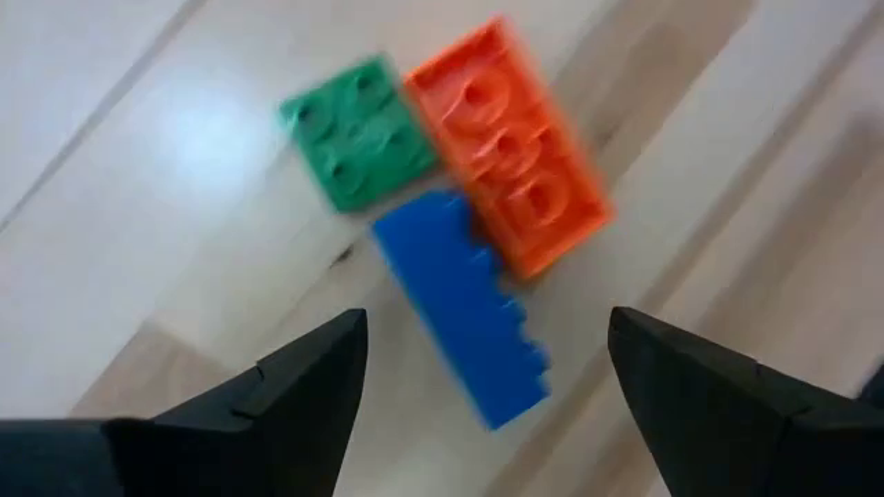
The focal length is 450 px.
Input: If the orange block seen at 517,164 tows the green brick seen at 357,133 behind it, which way is the pair heading in the image, right or left?
Output: Right.
Input: Which side edge of the image does the orange block seen at 517,164 fail to be nearer to than the green brick seen at 357,133, right or left?
Output: Left.
